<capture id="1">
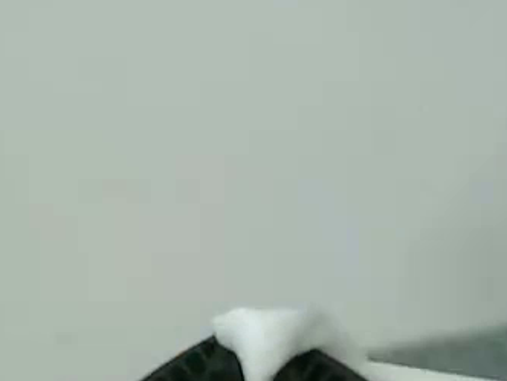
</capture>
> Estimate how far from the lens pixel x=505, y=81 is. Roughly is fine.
398 mm, roughly.
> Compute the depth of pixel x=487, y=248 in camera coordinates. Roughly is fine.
Around 458 mm.
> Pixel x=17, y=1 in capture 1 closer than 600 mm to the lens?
yes
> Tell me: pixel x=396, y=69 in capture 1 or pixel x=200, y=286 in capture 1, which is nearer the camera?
Closer: pixel x=396, y=69 in capture 1
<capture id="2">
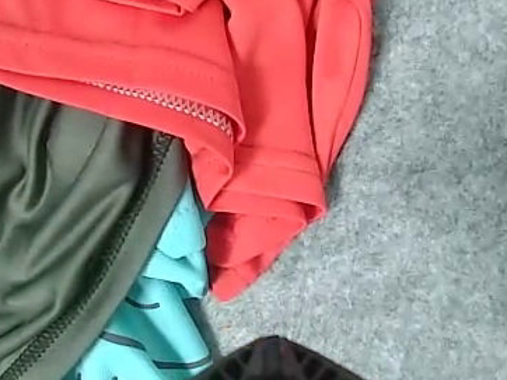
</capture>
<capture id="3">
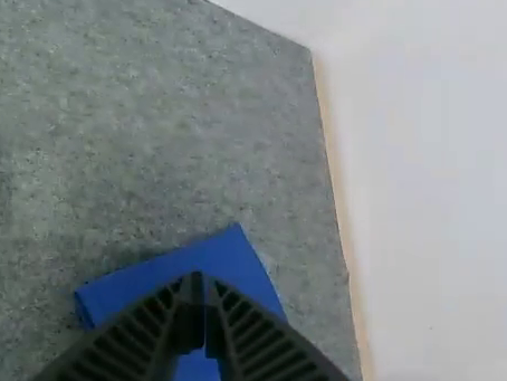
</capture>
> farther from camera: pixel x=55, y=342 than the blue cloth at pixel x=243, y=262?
no
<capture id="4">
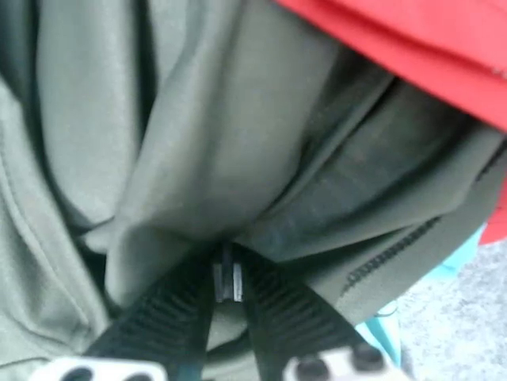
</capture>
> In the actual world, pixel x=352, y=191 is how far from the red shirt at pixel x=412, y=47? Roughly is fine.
approx 47 mm
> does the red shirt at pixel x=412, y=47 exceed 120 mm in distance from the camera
no
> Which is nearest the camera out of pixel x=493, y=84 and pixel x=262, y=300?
Pixel x=493, y=84 sits closer.
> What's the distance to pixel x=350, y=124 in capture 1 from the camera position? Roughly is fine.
Somewhere near 415 mm.
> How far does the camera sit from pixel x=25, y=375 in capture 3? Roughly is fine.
That's 323 mm.
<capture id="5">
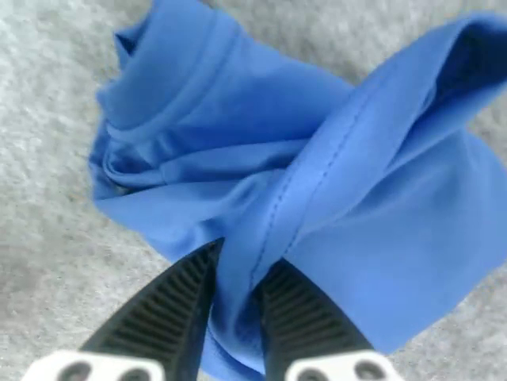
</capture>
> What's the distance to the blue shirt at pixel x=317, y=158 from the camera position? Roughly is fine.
The camera is 80 mm from the blue shirt at pixel x=317, y=158.
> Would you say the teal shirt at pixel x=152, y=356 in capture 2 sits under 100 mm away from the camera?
no
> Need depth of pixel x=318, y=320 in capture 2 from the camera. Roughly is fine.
I'd say 252 mm.
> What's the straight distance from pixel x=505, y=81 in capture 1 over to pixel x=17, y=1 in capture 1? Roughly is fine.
Approximately 277 mm.
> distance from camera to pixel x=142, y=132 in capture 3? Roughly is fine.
Estimated at 453 mm.
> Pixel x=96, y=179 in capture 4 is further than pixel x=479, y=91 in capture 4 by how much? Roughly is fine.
Pixel x=96, y=179 in capture 4 sits 23 mm further back.
